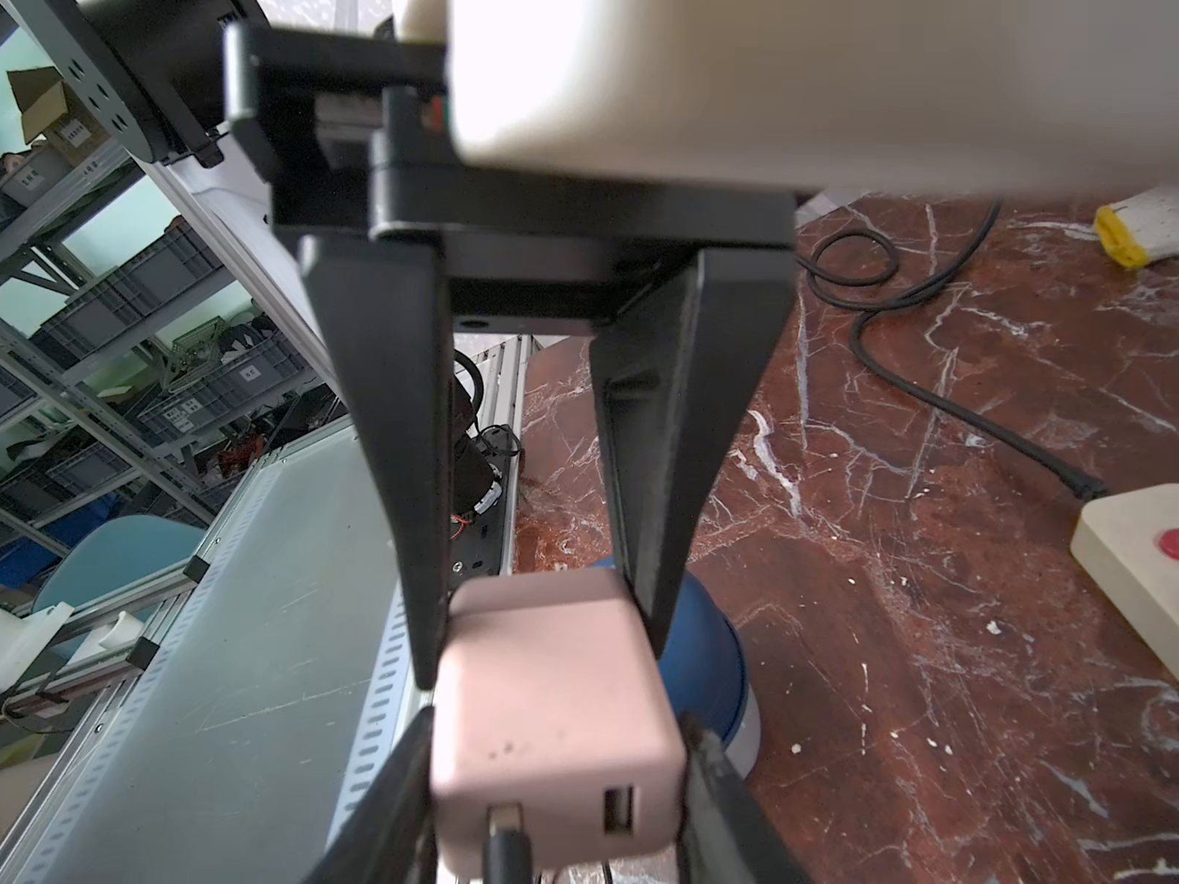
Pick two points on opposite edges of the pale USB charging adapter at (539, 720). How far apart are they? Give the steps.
True size ~ 3.8 cm
Opposite edges: (433, 733), (669, 706)
Apparent size = sqrt((669 - 433)**2 + (733 - 706)**2) = 238 px
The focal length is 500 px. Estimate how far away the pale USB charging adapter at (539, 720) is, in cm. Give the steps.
Depth = focal length * true size / apparent size = 500 * 3.8 / 238 = 8.0 cm
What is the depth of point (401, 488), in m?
0.083
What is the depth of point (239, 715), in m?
0.468
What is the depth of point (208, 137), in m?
0.279
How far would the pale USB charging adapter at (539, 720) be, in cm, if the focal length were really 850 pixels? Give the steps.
Depth = focal length * true size / apparent size = 850 * 3.8 / 238 = 13.6 cm
